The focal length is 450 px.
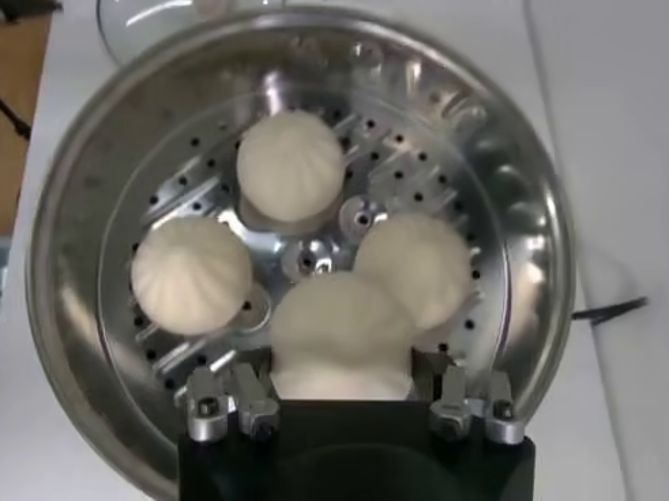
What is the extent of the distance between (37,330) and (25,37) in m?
1.661

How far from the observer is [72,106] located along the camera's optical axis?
0.505m

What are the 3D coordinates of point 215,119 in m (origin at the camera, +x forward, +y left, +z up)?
(0.340, 0.090, 0.100)

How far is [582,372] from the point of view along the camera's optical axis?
1.441 feet

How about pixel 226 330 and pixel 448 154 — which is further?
pixel 448 154

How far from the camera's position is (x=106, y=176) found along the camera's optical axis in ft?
0.948

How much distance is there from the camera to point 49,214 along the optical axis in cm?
24.4

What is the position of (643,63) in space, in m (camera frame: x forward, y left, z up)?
(0.399, -0.268, 0.162)

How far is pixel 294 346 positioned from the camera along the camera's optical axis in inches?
9.29

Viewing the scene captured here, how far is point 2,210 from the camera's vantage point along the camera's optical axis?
1260mm

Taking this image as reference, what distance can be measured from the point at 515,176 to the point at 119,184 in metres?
0.260

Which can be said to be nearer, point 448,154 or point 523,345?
point 523,345

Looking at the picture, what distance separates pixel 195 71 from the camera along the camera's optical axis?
11.82 inches

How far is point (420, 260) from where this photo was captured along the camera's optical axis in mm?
274

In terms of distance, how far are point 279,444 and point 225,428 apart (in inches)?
0.74

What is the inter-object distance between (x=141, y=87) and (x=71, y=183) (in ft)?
0.239

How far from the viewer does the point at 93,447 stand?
202 mm

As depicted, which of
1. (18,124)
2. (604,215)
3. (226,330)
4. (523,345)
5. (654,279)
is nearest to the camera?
(523,345)

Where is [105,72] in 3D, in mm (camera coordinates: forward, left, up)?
(523, 270, 209)

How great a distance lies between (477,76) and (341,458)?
0.233 meters

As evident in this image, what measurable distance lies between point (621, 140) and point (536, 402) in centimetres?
31.3

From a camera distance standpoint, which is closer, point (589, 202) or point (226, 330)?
point (226, 330)

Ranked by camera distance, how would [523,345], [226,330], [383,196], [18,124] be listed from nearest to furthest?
[523,345]
[226,330]
[383,196]
[18,124]
